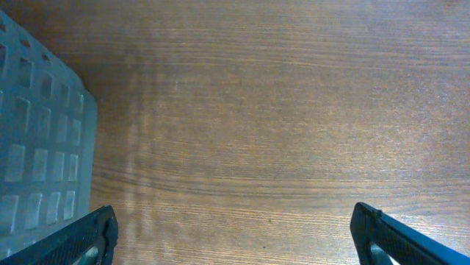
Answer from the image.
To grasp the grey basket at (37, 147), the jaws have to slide left.
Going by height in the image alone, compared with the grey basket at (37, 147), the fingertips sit lower.
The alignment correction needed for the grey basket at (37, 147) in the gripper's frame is 16.9 cm left and 2.7 cm down.
